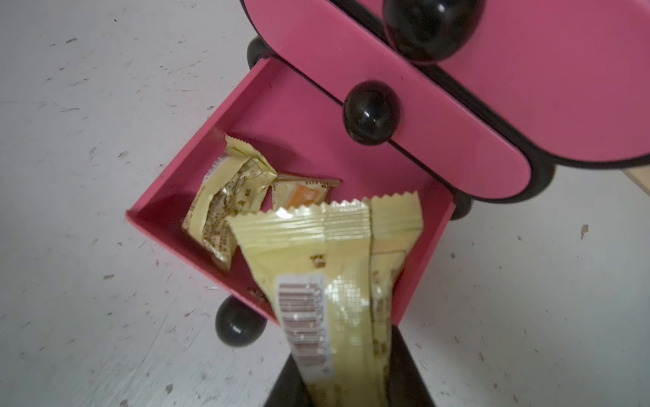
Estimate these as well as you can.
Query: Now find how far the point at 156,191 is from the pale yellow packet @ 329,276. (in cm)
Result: 15.0 cm
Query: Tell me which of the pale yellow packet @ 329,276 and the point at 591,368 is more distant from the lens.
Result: The point at 591,368
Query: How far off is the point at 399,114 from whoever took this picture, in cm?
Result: 13.4 cm
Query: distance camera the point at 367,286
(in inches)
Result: 2.5 in
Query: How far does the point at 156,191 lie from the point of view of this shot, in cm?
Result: 16.7 cm
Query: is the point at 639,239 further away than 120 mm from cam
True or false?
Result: True
